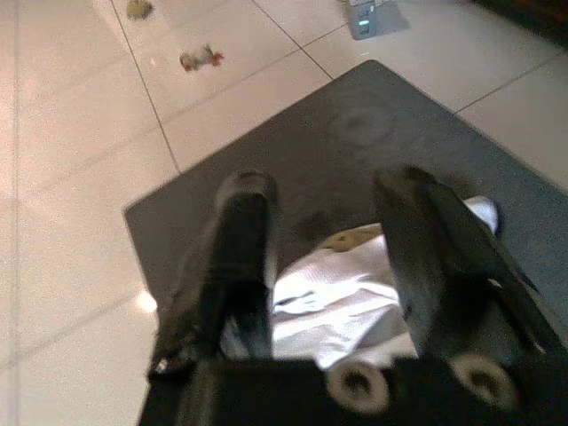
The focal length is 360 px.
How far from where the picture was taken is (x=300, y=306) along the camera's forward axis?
26.6 cm

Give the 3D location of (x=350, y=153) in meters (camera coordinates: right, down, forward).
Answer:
(0.074, -0.062, 0.404)

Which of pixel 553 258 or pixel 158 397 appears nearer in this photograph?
pixel 158 397

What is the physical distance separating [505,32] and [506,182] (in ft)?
2.238

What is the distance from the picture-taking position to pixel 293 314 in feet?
0.875

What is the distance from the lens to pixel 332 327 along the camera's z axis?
25.9cm

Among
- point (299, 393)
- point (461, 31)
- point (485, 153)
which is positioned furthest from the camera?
point (461, 31)

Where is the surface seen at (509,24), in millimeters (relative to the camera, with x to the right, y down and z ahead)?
(524, -428, 831)

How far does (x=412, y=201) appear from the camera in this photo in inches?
2.95

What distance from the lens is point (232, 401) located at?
57 mm

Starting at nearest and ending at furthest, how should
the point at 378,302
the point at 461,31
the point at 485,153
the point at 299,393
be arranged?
the point at 299,393
the point at 378,302
the point at 485,153
the point at 461,31

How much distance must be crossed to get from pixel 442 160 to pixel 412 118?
78 mm

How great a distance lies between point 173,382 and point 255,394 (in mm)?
17

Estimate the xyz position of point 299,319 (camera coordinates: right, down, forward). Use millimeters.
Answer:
(11, 82, 265)

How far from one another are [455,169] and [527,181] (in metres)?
0.064

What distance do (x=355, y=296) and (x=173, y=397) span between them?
0.209m

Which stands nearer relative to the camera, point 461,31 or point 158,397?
point 158,397

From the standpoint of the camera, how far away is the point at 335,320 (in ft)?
0.850

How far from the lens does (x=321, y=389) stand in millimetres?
58

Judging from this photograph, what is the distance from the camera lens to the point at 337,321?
259 mm

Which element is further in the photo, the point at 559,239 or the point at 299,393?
the point at 559,239

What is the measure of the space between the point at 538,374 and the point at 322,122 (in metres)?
0.432

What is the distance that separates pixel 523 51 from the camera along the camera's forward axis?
75.9 cm
